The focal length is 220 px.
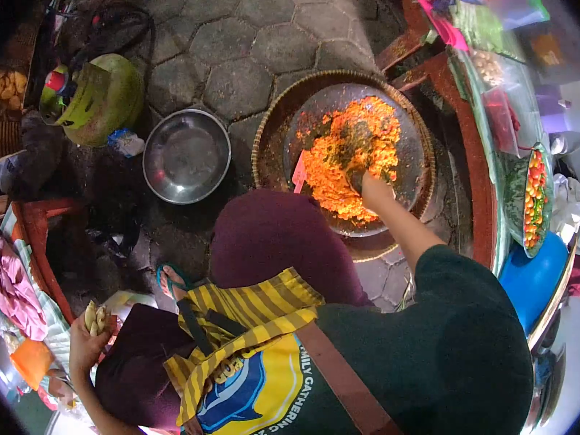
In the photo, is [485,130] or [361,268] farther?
[361,268]

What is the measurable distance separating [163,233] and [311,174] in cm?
45.5

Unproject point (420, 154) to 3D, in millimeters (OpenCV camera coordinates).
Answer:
(376, -185, 546)

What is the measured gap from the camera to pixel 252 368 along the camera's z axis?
0.635ft

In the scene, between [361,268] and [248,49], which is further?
[361,268]

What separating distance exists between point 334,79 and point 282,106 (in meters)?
0.176

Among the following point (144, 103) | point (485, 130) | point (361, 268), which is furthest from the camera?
point (361, 268)

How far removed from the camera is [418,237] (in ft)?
1.164

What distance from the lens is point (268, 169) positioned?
1.881ft

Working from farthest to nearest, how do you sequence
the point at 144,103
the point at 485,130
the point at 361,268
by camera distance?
the point at 361,268
the point at 144,103
the point at 485,130

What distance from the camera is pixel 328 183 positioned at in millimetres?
559

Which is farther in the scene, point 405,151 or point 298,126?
point 405,151

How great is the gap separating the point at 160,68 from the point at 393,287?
1.096m

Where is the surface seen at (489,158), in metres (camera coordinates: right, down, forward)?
(0.442, -0.133, 0.331)

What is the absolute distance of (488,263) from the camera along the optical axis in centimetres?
40.4

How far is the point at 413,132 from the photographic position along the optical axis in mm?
531

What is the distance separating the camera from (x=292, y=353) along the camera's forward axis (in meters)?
0.188

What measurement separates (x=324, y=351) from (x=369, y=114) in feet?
1.916

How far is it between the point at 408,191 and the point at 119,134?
2.628ft

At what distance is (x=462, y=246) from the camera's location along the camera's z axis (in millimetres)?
748

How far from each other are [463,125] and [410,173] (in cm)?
22.0

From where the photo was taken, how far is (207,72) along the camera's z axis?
1.709 feet

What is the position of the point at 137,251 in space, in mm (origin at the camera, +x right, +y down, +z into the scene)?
(-487, 105, 585)
